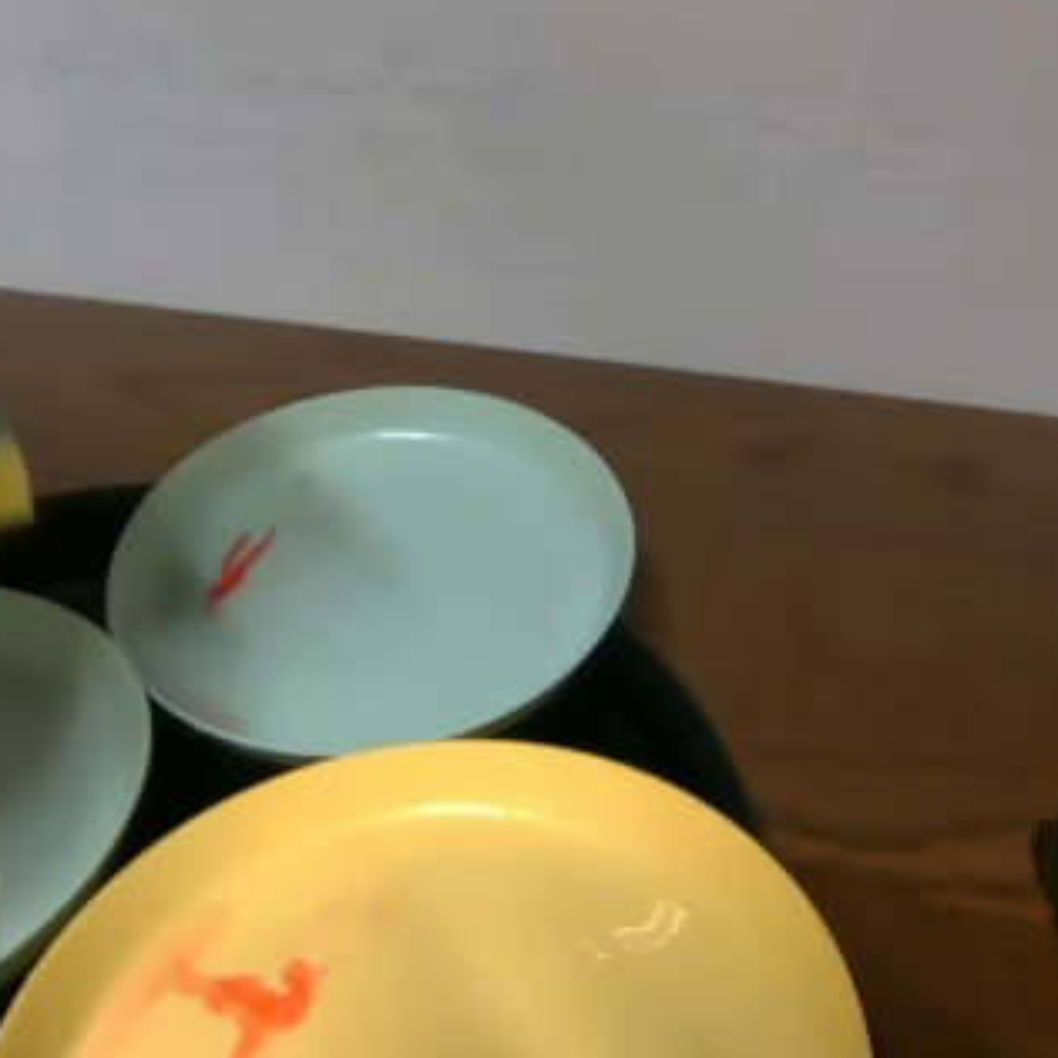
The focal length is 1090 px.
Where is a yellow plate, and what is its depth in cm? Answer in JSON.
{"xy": [448, 915], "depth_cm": 27.3}
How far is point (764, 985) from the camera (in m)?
0.248
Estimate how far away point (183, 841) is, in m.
0.277
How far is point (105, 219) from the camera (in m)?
0.649
